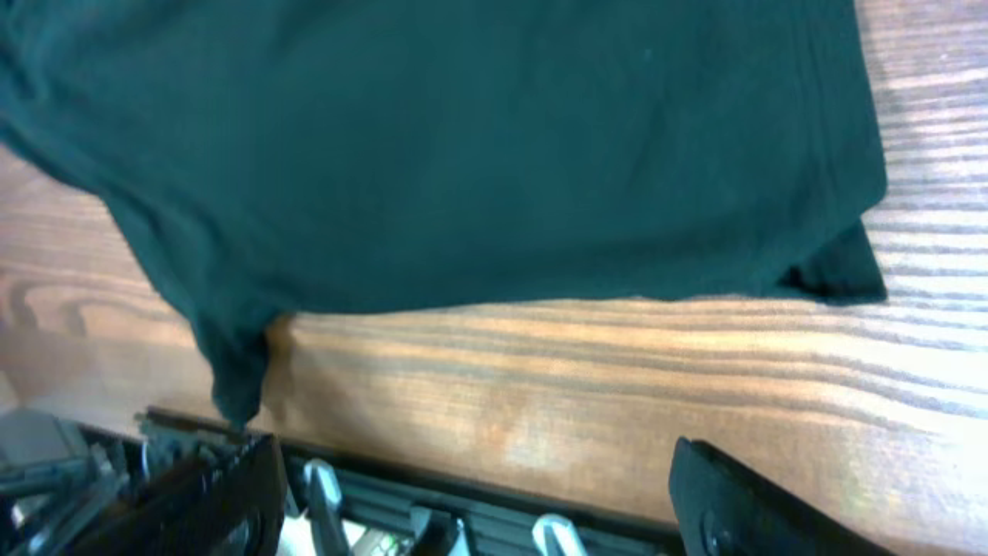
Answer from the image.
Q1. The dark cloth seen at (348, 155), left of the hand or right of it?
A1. left

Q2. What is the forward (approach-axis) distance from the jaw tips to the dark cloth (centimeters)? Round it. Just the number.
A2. 23

